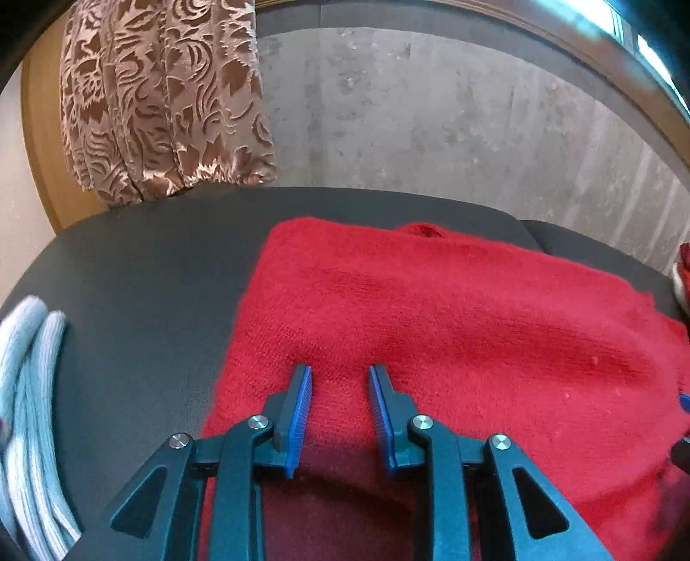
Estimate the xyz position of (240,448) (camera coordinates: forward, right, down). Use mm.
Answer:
(67, -30, 44)

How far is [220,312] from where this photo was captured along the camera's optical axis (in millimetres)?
180

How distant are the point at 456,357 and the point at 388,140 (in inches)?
15.97

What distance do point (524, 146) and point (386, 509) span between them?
1.760 ft

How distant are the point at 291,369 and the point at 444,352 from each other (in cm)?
7.7

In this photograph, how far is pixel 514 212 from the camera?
0.426 metres

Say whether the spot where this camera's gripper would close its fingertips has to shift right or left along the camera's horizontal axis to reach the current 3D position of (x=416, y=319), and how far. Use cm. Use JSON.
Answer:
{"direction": "right", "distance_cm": 4.0}

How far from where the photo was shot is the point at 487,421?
0.104 m

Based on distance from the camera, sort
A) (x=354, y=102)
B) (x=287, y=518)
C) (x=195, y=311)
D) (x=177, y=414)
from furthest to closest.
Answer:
(x=354, y=102) > (x=195, y=311) > (x=177, y=414) > (x=287, y=518)

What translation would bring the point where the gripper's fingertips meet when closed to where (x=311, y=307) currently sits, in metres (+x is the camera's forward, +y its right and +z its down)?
(0.012, -0.016, -0.030)

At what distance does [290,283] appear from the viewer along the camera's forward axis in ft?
0.501

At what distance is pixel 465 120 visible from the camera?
33.8cm

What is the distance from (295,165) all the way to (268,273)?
1.250ft

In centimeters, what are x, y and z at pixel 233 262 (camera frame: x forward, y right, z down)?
(21.8, -9.4, -3.2)

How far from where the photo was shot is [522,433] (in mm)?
99

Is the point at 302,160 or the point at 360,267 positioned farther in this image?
the point at 302,160

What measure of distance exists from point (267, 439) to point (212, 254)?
19.8 centimetres

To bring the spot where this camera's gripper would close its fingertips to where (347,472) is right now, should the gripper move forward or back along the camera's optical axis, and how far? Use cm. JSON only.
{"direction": "back", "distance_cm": 3.3}

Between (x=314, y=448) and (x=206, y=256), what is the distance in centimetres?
19.7

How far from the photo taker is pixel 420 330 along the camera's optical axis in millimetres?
133

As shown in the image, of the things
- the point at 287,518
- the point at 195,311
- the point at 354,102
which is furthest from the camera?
the point at 354,102

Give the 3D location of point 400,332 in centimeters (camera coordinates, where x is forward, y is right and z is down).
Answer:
(13.4, 3.0, 1.7)

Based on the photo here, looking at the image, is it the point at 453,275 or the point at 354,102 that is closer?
the point at 453,275

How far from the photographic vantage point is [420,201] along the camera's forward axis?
12.16 inches

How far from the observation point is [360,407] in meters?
0.114

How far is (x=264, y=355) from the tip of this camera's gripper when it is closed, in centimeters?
3.9

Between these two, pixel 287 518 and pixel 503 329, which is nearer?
pixel 287 518
